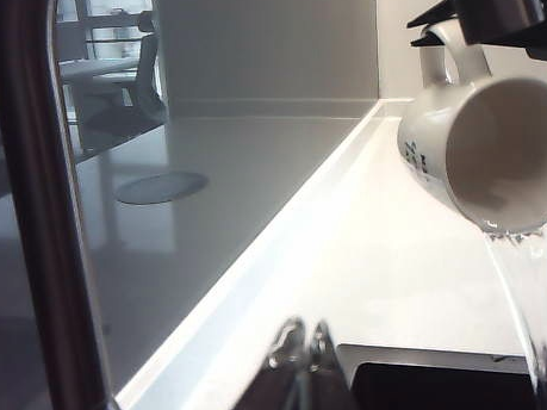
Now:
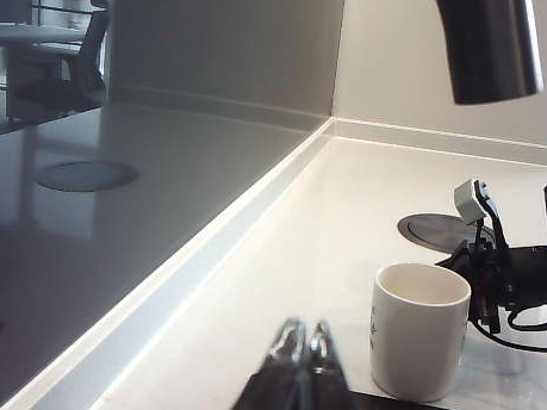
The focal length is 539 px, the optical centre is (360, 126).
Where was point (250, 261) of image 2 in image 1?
[323, 248]
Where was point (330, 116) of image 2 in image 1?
[379, 98]
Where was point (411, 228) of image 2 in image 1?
hidden
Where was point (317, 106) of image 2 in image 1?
[364, 91]
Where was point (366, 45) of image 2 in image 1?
[402, 23]
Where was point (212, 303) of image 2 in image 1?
[294, 291]
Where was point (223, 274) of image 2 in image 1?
[300, 263]
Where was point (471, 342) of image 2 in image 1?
hidden
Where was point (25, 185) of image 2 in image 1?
[109, 203]
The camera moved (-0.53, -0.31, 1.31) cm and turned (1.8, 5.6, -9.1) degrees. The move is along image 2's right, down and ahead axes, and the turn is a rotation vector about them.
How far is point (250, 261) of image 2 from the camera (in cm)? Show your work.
In image 1: (323, 248)
Lens distortion: small
Corrected for the turn = (323, 248) rotated by (-1.8, -5.6, 9.1) degrees = (249, 256)
Parallax in y = 256 − 261 = -5 px, too small to triangulate
Depth by eye ≈ 69.4 cm
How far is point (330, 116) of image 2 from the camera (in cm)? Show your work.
In image 1: (379, 98)
Lens distortion: small
Corrected for the turn = (379, 98) rotated by (-1.8, -5.6, 9.1) degrees = (329, 114)
Parallax in y = 114 − 116 = -2 px, too small to triangulate
Depth by eye ≈ 138.6 cm
